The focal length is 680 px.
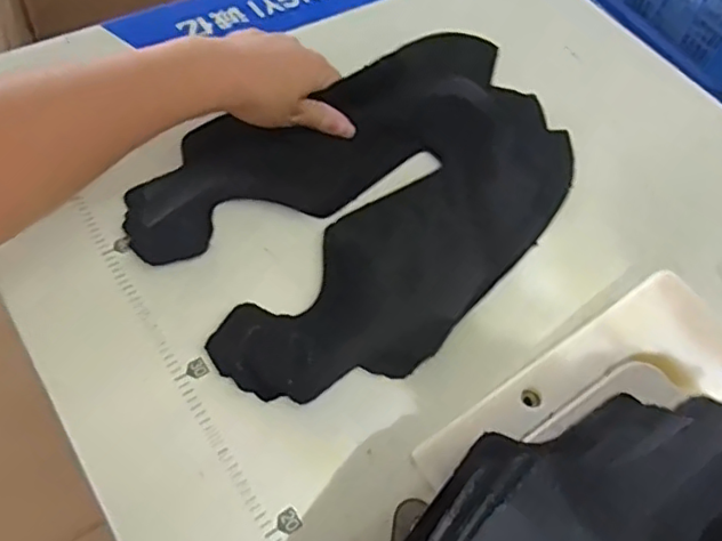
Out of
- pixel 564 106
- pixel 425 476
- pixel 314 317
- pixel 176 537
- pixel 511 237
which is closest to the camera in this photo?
pixel 176 537

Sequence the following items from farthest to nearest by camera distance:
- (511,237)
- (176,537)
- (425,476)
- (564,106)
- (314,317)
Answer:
(564,106)
(511,237)
(314,317)
(425,476)
(176,537)

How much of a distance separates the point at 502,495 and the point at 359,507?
0.105 m

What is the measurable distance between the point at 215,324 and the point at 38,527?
921 millimetres

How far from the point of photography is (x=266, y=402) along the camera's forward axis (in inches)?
14.85

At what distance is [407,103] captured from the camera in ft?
1.647

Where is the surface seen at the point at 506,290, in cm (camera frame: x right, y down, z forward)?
(9.3, 1.3, 43.0)

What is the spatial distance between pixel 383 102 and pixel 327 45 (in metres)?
0.102

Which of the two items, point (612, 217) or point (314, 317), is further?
point (612, 217)

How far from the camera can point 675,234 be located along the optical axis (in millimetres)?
473

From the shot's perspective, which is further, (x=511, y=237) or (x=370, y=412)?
(x=511, y=237)

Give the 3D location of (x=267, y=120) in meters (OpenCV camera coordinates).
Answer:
(-0.060, -0.097, 0.436)

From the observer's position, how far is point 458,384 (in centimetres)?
39.1

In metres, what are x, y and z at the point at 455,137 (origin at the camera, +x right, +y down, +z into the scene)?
(0.069, -0.098, 0.495)

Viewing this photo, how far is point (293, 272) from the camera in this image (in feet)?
1.379

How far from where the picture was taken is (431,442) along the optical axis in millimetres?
370

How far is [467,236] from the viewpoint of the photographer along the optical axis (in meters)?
0.445

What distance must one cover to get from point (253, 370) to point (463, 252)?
15.5cm

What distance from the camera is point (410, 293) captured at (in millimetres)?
417

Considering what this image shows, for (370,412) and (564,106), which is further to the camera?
(564,106)

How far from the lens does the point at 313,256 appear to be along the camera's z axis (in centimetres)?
43.0

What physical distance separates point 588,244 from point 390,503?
0.732 ft

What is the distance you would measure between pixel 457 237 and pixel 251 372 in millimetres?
160
